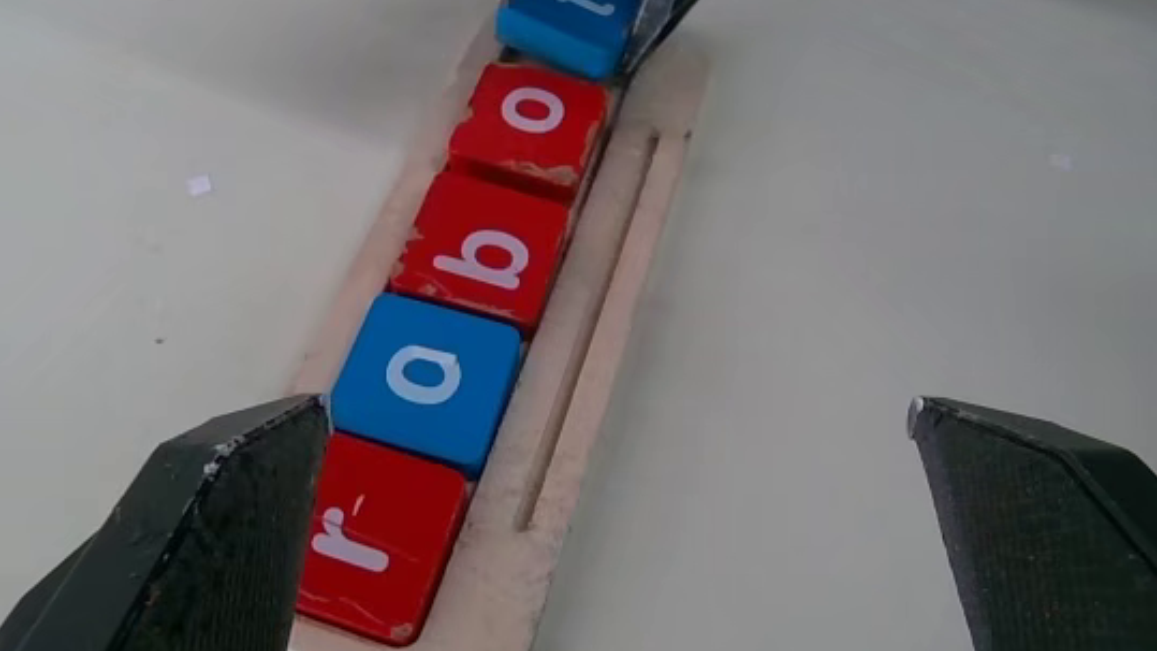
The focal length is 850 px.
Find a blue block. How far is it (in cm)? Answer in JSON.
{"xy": [423, 387], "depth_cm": 16.5}
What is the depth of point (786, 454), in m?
0.174
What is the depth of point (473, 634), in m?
0.148
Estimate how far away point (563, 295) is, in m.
0.183
